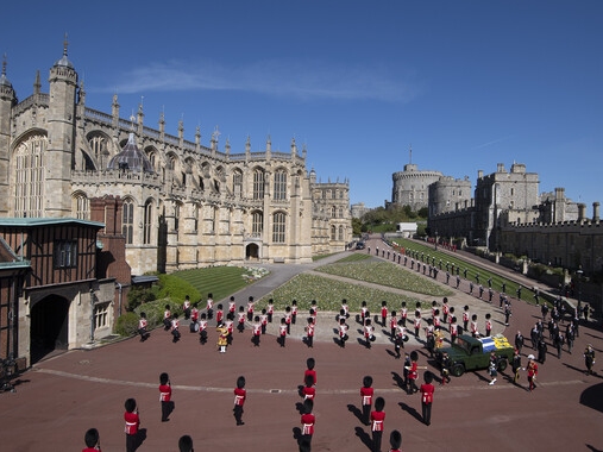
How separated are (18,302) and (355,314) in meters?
18.6

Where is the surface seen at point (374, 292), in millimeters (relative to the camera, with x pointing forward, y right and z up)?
(34137, 6136, -5575)

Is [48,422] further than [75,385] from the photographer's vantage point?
No

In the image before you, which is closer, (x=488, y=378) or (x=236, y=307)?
(x=488, y=378)

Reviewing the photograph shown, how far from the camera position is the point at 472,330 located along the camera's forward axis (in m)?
21.2

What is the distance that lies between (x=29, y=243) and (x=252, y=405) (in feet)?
38.4

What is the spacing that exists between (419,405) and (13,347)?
15614 millimetres

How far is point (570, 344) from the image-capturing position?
20.7m

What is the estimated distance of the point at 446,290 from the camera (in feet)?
113

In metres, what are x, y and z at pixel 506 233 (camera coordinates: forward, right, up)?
(58.59, 29.94, -1.14)

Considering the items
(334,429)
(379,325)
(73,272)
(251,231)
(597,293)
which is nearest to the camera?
(334,429)

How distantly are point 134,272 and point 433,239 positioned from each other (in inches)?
2308

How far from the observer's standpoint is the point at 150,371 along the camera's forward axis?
54.8ft

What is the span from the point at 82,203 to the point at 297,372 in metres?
27.7

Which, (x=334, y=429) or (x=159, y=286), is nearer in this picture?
(x=334, y=429)

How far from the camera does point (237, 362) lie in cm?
1806

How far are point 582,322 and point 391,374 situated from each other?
1889 cm

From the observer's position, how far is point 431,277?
40301 millimetres

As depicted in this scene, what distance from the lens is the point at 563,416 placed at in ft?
43.6

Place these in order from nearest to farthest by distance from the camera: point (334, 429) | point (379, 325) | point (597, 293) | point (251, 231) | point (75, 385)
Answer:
point (334, 429)
point (75, 385)
point (379, 325)
point (597, 293)
point (251, 231)

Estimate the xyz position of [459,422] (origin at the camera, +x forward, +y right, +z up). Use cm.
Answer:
(1255, 494, -615)

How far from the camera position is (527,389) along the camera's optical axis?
51.5 feet

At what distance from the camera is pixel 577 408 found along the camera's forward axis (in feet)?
46.1
